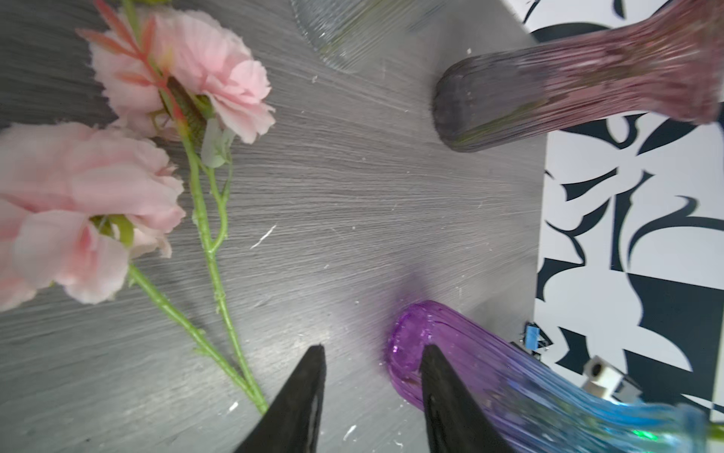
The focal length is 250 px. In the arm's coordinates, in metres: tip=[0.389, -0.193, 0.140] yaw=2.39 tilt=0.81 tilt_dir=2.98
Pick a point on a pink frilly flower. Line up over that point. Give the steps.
Pink frilly flower: at (78, 204)
Where the gripper would land: (257, 284)
Error right in the picture ≈ -0.079 m
Error up in the picture ≈ 0.056 m
Picture right, in the arm's axes = (cos(yaw), sin(yaw)) = (cos(2.39), sin(2.39)) = (-0.731, 0.683)
Picture up, in the arm's axes = (-sin(yaw), cos(yaw)) = (-0.683, -0.731)
Move = error right × picture right + error up × picture up = -0.079 × (-0.731, 0.683) + 0.056 × (-0.683, -0.731) = (0.020, -0.095) m
Target = tip + move = (0.389, -0.193) + (0.020, -0.095) = (0.409, -0.288) m
Distance to move = √(0.020² + (-0.095)²) = 0.097 m
Lined up before moving (within 0.02 m)? 0.097 ≥ 0.02, so no
